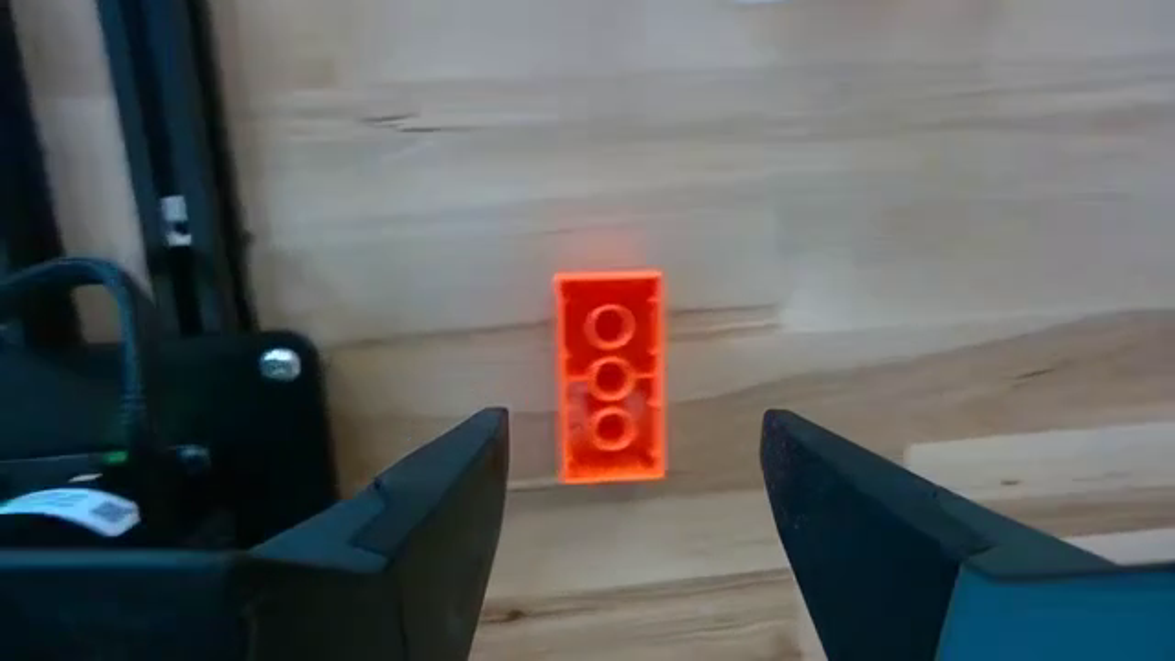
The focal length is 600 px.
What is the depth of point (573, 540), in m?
0.21
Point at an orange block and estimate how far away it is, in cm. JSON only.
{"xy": [610, 329], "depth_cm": 18.0}
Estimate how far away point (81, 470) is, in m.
0.16
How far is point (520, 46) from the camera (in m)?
0.18
